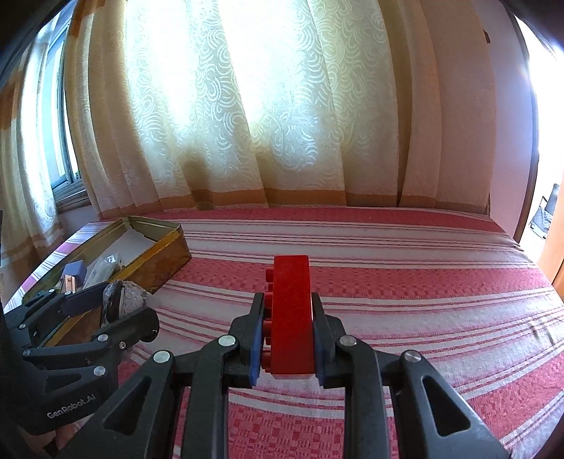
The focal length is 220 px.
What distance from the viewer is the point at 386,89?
258mm

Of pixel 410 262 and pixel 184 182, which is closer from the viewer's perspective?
pixel 410 262

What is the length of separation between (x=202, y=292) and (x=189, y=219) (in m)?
0.24

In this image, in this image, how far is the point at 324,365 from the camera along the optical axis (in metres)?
0.07

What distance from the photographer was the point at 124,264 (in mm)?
275

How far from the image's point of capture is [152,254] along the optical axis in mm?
226

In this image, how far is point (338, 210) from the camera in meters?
0.39

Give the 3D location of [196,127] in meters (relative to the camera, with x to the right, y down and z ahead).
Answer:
(-0.175, -0.230, 0.359)

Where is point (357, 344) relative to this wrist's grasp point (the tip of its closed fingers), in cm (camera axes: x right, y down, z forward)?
(2.7, 0.3, -5.4)

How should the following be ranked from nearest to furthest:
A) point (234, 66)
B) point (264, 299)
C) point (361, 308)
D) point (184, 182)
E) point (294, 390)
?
point (264, 299) < point (294, 390) < point (361, 308) < point (234, 66) < point (184, 182)

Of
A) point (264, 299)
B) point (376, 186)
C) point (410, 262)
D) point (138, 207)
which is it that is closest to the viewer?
point (264, 299)

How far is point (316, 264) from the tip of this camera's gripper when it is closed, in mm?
138

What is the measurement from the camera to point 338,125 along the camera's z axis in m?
0.33

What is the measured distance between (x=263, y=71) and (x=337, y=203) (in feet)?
0.92

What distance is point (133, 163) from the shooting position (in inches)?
15.14

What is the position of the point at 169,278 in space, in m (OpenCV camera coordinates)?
(-0.152, 0.046, 0.256)

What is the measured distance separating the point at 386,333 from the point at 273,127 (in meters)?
0.35

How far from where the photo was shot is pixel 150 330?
0.394 feet

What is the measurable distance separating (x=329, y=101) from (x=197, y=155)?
0.915ft

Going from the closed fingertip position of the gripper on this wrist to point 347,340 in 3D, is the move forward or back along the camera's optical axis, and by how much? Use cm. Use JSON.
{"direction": "back", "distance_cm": 5.1}

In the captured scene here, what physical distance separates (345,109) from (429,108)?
15.2cm

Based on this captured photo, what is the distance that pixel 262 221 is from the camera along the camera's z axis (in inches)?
14.73

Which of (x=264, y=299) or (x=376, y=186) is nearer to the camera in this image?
(x=264, y=299)

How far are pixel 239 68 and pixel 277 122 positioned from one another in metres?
0.13

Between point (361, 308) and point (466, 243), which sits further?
point (466, 243)

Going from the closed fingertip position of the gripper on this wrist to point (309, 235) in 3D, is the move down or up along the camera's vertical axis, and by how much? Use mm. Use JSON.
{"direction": "up", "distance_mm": 49}

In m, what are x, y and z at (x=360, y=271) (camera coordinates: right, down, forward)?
(0.089, 0.033, 0.243)
